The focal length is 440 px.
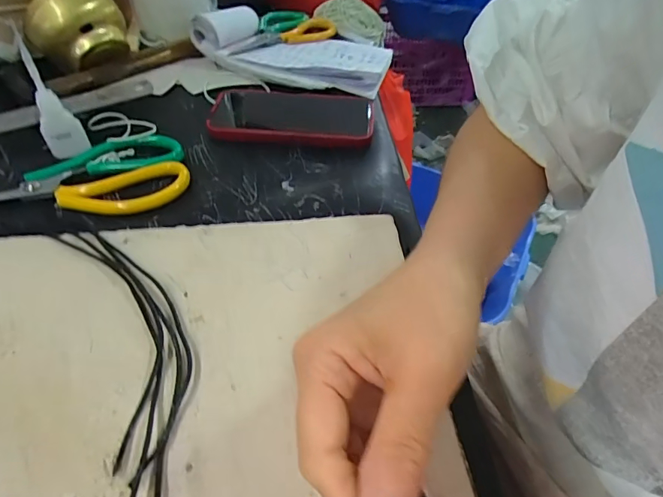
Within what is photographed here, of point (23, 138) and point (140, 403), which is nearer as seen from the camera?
point (140, 403)

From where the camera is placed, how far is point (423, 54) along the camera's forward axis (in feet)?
7.035

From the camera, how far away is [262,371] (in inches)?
9.87

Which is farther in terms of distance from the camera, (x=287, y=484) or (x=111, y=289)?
(x=111, y=289)

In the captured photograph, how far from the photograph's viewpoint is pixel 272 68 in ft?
1.797

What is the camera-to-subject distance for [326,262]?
12.45 inches

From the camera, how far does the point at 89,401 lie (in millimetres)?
239

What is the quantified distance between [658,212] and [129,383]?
0.930ft

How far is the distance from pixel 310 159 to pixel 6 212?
0.255 m

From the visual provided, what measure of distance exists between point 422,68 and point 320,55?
1.762 meters

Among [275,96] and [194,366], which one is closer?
[194,366]

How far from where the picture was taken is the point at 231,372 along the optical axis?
0.824 feet

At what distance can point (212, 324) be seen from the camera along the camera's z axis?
0.274 meters

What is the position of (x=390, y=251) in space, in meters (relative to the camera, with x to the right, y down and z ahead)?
(0.043, 0.003, 0.321)

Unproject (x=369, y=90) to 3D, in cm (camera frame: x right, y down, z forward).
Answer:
(4.7, -18.7, 53.6)

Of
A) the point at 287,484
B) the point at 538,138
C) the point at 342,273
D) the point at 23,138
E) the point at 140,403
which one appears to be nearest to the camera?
the point at 287,484

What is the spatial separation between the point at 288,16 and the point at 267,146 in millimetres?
322

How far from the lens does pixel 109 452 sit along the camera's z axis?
22.0cm

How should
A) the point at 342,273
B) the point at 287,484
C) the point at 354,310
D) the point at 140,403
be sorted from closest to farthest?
1. the point at 354,310
2. the point at 287,484
3. the point at 140,403
4. the point at 342,273

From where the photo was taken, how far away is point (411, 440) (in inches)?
5.71

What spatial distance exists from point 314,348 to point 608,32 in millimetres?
228

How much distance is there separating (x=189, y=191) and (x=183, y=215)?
1.20 inches

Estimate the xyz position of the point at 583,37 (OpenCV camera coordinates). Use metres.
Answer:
(0.143, -0.120, 0.248)
